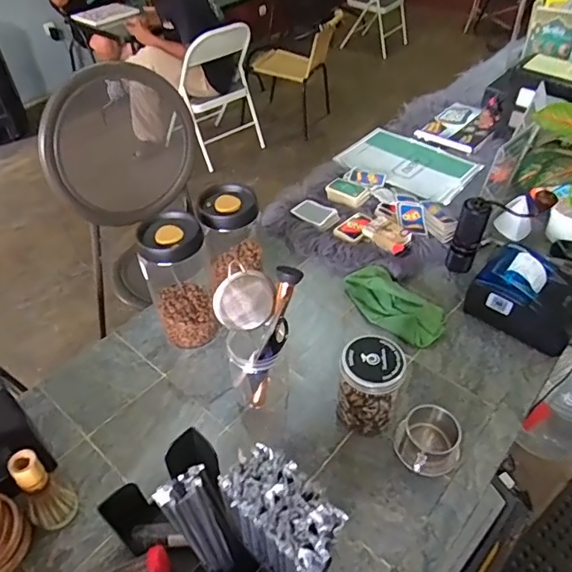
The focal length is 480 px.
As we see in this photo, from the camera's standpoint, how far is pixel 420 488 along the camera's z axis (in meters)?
0.68

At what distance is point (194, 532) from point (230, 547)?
6.4 centimetres

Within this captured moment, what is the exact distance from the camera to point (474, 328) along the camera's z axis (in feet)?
2.92

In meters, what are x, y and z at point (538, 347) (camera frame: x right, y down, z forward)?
(0.435, 0.106, 0.834)

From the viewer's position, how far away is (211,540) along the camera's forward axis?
0.49 metres

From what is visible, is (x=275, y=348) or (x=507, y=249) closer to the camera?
(x=275, y=348)

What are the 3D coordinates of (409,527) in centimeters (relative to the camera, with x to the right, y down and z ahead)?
(16.3, 32.0, 64.0)

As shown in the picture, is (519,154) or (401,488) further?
(519,154)

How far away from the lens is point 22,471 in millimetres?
567

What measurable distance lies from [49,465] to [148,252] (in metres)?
0.33

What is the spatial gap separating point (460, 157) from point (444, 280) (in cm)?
47.5

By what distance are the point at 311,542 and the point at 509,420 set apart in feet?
1.48

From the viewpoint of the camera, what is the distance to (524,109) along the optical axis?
1.23 m

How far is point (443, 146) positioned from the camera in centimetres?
133.9

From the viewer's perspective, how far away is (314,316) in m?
0.93

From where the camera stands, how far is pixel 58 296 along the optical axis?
234.0 cm

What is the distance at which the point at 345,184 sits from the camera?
3.836 ft

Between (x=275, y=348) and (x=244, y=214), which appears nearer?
(x=275, y=348)

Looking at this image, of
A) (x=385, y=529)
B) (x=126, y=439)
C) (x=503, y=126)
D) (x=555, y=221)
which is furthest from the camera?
(x=503, y=126)

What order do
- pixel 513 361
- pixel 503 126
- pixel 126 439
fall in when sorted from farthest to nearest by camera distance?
pixel 503 126, pixel 513 361, pixel 126 439

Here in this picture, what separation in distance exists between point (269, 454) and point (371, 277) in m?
0.50

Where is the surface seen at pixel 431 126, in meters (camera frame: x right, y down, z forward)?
(0.425, -0.467, 1.411)

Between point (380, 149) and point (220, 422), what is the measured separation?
90.4 cm
